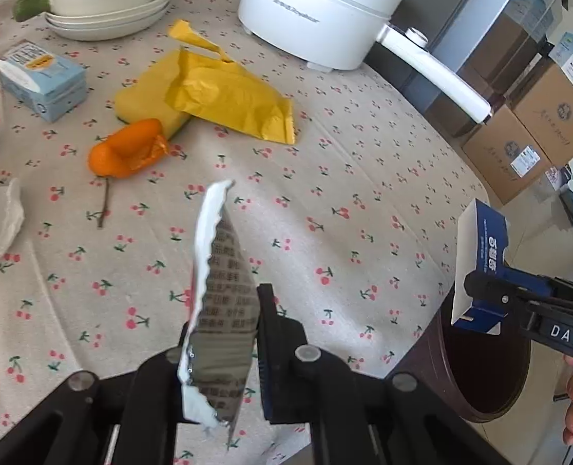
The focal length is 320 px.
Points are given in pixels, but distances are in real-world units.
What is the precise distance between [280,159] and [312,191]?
4.1cm

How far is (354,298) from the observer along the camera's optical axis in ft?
0.764

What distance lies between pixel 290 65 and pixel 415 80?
1.068 ft

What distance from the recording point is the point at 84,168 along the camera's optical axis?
0.207 m

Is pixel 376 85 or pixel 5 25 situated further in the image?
pixel 376 85

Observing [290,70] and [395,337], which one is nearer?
[395,337]

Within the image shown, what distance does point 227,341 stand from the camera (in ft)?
0.276

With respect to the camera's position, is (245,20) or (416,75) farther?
(416,75)

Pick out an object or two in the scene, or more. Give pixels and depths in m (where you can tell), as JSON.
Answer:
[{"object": "yellow wrapper", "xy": [224, 96], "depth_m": 0.242}, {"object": "pale blue carton", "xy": [42, 79], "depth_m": 0.181}, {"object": "counter", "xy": [358, 209], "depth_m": 0.286}, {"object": "white pot", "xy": [312, 20], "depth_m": 0.334}, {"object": "torn foil wrapper", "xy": [223, 282]}]

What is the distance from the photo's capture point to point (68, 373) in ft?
0.464

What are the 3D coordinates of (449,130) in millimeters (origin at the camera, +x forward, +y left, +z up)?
(1104, -670, 394)

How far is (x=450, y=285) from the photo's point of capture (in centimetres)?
28.8

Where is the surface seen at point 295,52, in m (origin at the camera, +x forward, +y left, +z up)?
(0.378, -0.020, 0.242)

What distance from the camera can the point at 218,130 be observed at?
266 millimetres

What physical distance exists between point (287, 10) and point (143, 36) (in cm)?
18.6

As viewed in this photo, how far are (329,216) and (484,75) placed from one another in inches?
41.09

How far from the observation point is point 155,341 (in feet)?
0.577

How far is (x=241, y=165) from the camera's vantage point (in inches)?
10.08
